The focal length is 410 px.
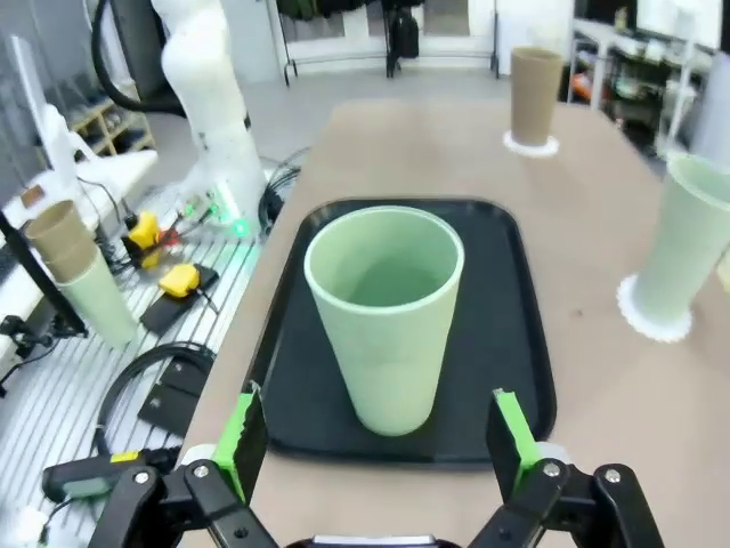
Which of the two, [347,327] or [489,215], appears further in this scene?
[489,215]

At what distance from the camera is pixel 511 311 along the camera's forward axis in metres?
0.391

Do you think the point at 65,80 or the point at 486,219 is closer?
the point at 486,219

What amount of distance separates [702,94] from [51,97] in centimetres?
473.6

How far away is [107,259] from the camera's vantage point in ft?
2.309

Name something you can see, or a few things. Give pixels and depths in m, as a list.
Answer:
- brown cup (536, 90): 0.547 m
- tray (519, 344): 0.362 m
- green cup (384, 315): 0.196 m

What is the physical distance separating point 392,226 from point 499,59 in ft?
12.370

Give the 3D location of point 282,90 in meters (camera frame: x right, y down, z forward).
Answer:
(-0.764, -1.740, 3.391)

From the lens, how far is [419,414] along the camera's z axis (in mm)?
296

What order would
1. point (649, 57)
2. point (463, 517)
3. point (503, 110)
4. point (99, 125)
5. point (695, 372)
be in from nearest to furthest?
point (463, 517), point (695, 372), point (503, 110), point (649, 57), point (99, 125)

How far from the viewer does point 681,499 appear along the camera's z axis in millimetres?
229

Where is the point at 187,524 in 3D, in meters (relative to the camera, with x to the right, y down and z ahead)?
(-0.050, 0.067, 0.094)

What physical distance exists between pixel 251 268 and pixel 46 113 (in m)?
0.655

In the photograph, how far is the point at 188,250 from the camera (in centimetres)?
73.5

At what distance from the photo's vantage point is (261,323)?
1.349 feet

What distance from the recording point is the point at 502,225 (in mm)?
486

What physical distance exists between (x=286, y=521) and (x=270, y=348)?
164mm

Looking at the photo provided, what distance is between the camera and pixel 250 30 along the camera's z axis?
126.04 inches
